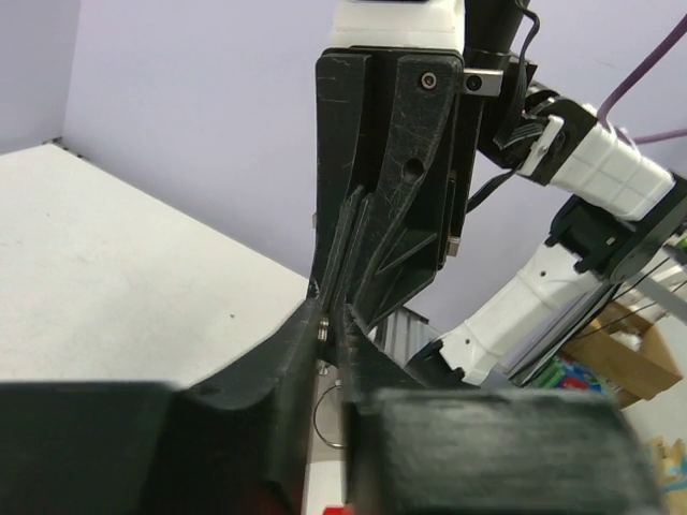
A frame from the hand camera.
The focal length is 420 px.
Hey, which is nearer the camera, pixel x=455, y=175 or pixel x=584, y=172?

Pixel x=455, y=175.

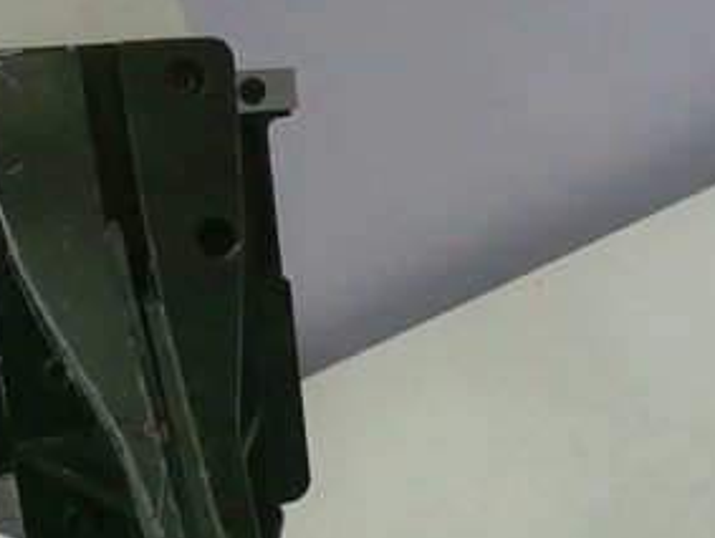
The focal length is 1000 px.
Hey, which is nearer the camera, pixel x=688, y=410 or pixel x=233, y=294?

Pixel x=233, y=294.

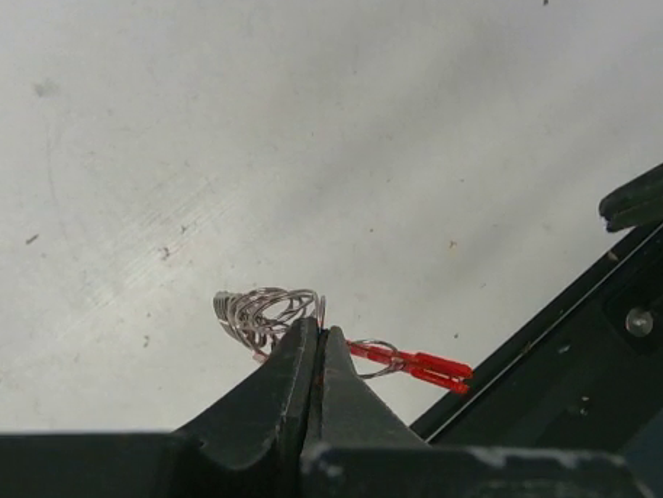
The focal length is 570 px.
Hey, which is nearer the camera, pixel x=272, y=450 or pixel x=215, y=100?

Pixel x=272, y=450.

